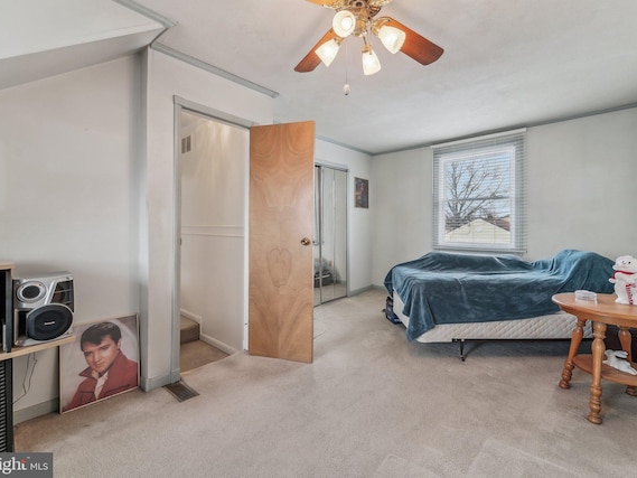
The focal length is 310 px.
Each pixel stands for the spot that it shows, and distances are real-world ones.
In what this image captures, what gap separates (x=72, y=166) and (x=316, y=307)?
317 centimetres

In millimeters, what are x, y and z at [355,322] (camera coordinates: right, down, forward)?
(448, 1001, 3620)

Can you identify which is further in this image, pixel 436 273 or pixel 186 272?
pixel 186 272

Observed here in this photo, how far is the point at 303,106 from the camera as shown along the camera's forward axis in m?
3.34

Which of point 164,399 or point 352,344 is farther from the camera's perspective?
point 352,344

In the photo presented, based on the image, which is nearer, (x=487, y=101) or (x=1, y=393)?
(x=1, y=393)

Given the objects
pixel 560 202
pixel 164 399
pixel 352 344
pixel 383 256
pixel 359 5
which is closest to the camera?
pixel 359 5

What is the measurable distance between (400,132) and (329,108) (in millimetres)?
1299

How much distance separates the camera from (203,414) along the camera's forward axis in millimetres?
1909

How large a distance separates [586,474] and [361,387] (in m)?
1.24

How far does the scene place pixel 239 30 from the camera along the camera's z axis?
2.04 m

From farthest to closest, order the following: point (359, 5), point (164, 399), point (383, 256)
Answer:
point (383, 256) → point (164, 399) → point (359, 5)

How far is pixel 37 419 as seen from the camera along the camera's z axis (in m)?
1.90

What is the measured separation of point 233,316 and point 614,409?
2973mm

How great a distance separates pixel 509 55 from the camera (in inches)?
88.0

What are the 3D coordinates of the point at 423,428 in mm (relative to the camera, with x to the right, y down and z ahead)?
(602, 1077, 1709)

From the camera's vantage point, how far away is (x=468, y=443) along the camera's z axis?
1.57 metres

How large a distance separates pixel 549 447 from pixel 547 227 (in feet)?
9.69

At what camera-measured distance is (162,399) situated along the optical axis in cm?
210

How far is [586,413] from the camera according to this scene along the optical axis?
1775 mm

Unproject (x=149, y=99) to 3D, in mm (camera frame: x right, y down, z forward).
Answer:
(-1163, -967, 2177)

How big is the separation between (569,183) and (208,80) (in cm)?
404

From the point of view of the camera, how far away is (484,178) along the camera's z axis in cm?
418
